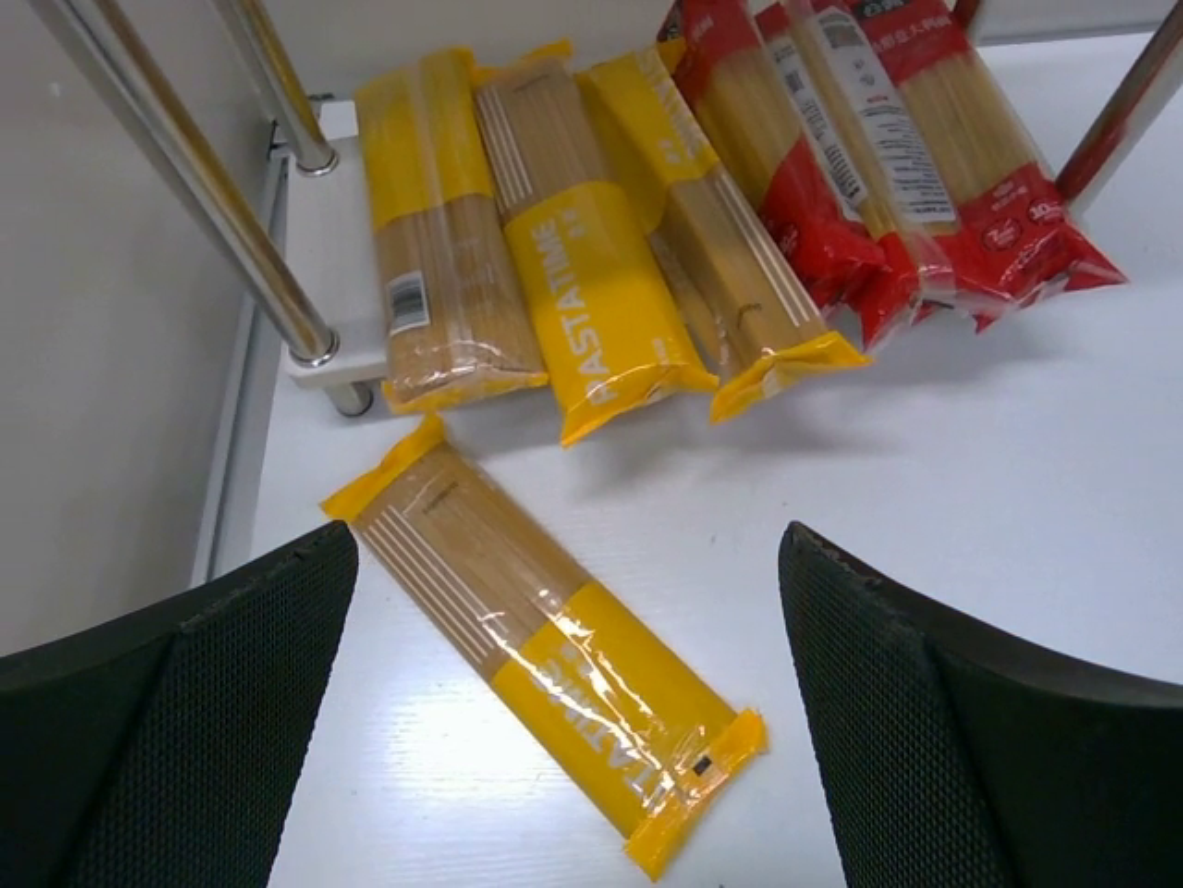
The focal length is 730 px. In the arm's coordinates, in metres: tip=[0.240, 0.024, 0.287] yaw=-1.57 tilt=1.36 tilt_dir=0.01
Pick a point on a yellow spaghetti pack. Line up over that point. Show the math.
Yellow spaghetti pack: pixel (621, 713)
Where the gripper would land: (605, 709)
Error right in the picture ≈ 0.009 m
Error up in the picture ≈ -0.002 m
Picture right, in the arm's axes = (cos(yaw), sin(yaw)) = (cos(-1.57), sin(-1.57)) = (0.001, -1.000)
Picture up, in the arm's axes = (-sin(yaw), cos(yaw)) = (1.000, 0.001)
Move = error right · picture right + error up · picture up = 0.009 · (0.001, -1.000) + (-0.002) · (1.000, 0.001) = (-0.002, -0.009) m
Goal = tip + move = (0.240, 0.024) + (-0.002, -0.009) = (0.238, 0.015) m
Distance to move = √((-0.002)² + (-0.009)²) = 0.009 m
Lined up already (within 0.02 m)? 0.009 < 0.02, so yes
